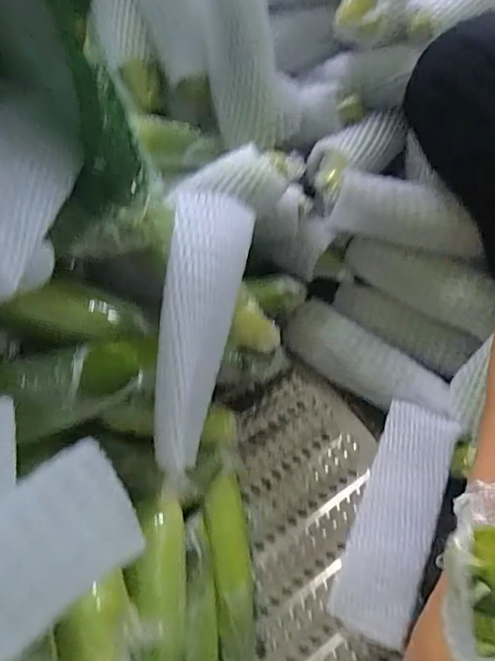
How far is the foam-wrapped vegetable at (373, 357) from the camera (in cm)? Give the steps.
Opposite edges: (291, 316), (449, 416)
Real span ≈ 21.5 cm
Apparent span = √((449 - 291)² + (416 - 316)²) = 187 px
Focal length ≈ 470 px
Depth = focal length × real span / apparent span = 470 × 21.5 / 187 = 54.0 cm
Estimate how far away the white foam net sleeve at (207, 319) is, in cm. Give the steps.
Opposite edges: (213, 192), (175, 481)
Real span ≈ 22.4 cm
Apparent span = √((213 - 175)² + (481 - 192)²) = 291 px
Depth = focal length × real span / apparent span = 470 × 22.4 / 291 = 36.2 cm
